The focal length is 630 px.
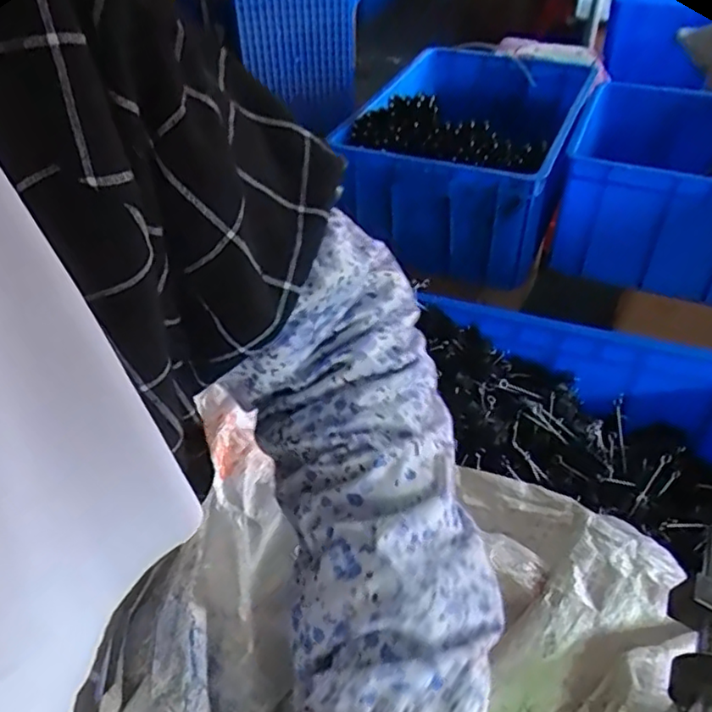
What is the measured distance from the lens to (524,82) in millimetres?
1403

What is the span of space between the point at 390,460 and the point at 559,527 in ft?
0.826

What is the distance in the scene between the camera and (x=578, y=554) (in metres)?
0.424

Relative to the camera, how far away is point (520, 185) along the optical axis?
1.091 m

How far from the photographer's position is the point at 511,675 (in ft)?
1.254

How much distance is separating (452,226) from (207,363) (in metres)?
0.944

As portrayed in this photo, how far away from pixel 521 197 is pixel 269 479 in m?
0.819

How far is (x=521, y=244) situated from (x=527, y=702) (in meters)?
0.895

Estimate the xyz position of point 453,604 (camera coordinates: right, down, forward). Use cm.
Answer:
(3.7, 9.4, 23.9)

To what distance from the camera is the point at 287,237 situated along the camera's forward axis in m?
0.263

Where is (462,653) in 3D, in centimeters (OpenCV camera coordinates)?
(3.8, 10.7, 22.7)

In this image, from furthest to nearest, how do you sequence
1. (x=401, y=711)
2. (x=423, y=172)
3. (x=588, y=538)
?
(x=423, y=172), (x=588, y=538), (x=401, y=711)

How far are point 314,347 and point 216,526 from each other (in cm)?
17.1

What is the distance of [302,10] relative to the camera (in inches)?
80.97

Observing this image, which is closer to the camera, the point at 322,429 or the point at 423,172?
the point at 322,429

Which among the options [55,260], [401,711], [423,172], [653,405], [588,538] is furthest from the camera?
[423,172]

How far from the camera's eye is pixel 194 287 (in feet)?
0.811

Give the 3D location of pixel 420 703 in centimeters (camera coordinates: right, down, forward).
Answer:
(2.3, 12.3, 22.4)

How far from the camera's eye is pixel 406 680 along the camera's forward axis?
0.719 ft

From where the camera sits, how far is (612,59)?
5.760ft

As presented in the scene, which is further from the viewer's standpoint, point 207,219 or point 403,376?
point 403,376

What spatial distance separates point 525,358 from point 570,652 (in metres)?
0.576

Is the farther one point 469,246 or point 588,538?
point 469,246
